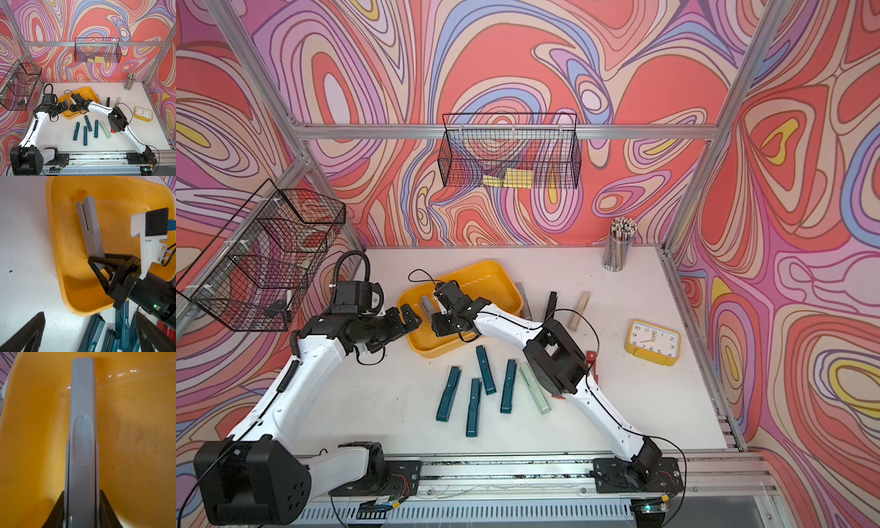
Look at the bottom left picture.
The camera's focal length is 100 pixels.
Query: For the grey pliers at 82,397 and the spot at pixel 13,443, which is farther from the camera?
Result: The spot at pixel 13,443 is farther.
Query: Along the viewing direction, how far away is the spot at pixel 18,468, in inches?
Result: It's about 5.1 in away.
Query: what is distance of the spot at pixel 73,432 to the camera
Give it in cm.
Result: Its depth is about 9.2 cm.
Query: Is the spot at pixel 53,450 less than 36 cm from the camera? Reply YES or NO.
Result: YES.
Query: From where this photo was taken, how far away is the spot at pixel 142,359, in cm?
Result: Somewhere near 11.2 cm.
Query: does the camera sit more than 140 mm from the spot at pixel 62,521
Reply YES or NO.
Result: NO.
